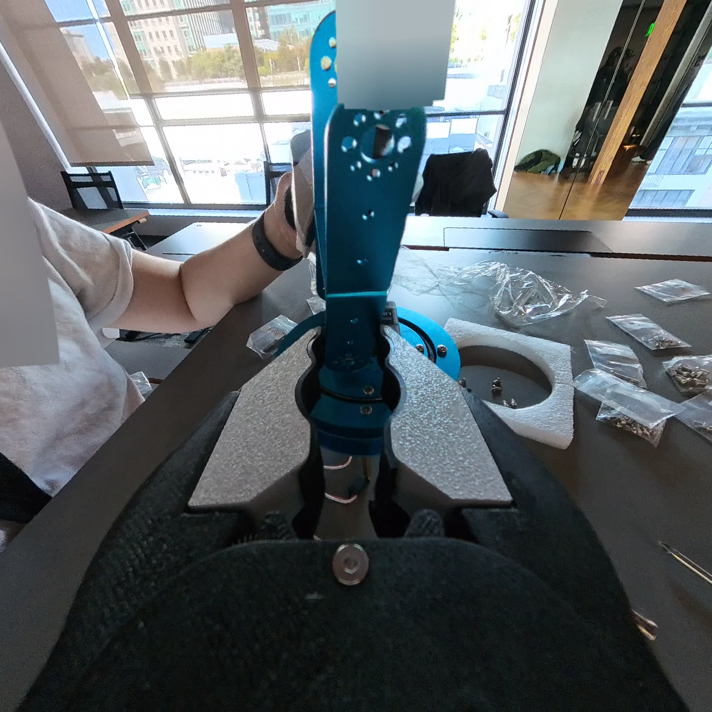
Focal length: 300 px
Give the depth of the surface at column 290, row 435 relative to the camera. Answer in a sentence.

The depth is 7.9 centimetres.

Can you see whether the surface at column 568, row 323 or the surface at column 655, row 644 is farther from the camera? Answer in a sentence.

I think the surface at column 568, row 323.

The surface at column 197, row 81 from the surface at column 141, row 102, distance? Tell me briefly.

Somewhere around 71.2 centimetres.

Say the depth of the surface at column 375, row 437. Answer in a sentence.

It's about 14.3 centimetres away.

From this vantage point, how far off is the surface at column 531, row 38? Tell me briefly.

Approximately 225.9 centimetres.

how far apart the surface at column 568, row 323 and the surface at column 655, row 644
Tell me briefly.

~27.5 centimetres

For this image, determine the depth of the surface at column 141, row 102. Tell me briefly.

Depth: 316.9 centimetres.

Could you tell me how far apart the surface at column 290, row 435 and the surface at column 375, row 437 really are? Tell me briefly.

7.1 centimetres

